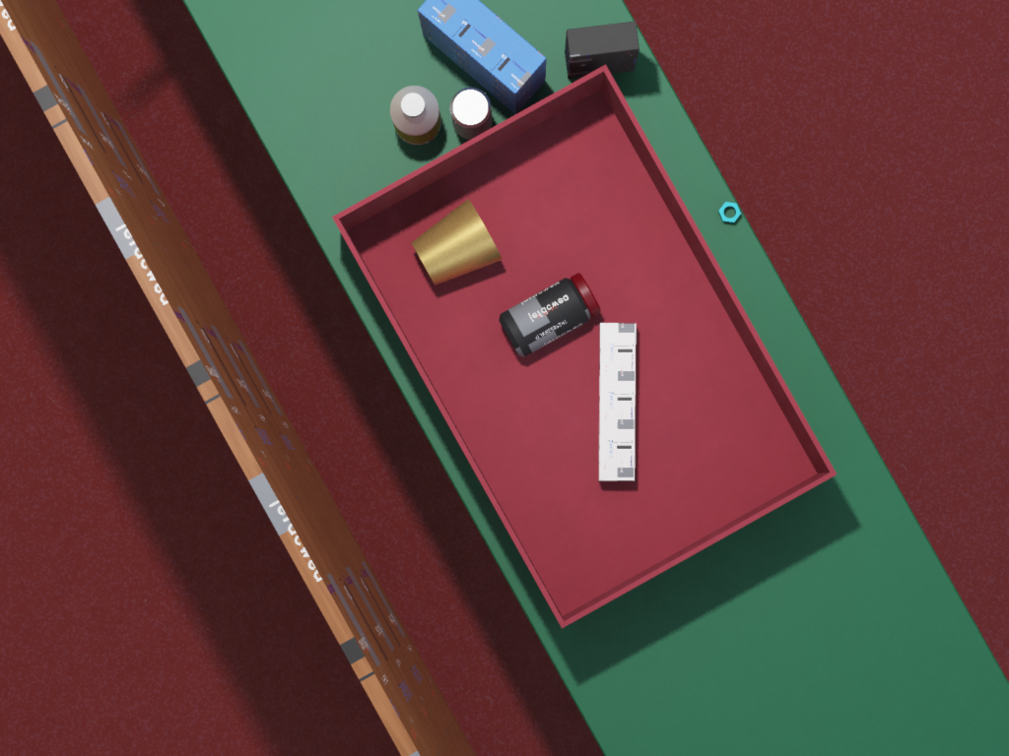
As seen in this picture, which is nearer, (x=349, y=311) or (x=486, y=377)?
(x=486, y=377)

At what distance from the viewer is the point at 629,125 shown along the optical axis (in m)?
3.871

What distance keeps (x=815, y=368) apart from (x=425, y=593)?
0.944 m

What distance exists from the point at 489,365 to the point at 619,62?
0.437 meters

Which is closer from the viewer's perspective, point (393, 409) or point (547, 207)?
point (547, 207)

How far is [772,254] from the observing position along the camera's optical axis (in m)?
4.674

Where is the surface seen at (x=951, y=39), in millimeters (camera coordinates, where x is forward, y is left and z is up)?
(4686, -702, 531)

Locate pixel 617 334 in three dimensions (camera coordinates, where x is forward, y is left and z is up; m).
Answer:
(3.928, -0.148, 0.058)

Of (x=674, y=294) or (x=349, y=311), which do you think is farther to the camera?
(x=349, y=311)

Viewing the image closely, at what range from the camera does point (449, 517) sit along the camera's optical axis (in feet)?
15.294

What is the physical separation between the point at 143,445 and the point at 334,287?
0.388m

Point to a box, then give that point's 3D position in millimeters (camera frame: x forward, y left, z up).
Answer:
(601, 48), at (3786, -123, 418)

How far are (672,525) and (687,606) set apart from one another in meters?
0.110

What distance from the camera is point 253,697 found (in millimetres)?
4653

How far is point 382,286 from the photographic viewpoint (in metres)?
3.969

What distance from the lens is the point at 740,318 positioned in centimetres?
382.9

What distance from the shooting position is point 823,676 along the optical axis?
3.946 metres

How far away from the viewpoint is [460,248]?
3.885m
